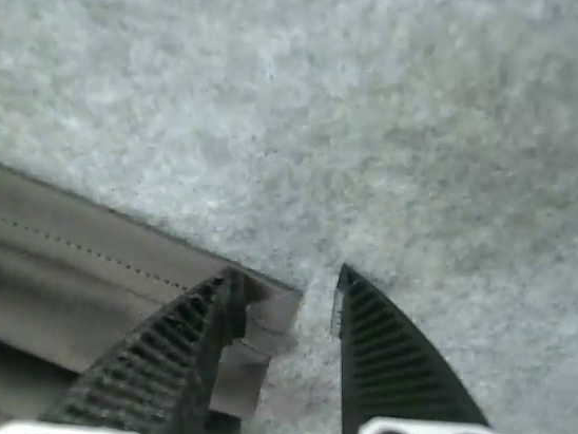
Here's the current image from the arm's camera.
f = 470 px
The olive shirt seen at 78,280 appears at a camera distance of 0.15 m.
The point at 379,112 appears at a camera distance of 0.12 m.
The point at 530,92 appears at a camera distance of 0.11 m.
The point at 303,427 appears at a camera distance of 0.17 m.
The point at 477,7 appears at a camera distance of 0.10 m.
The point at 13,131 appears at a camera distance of 0.13 m.
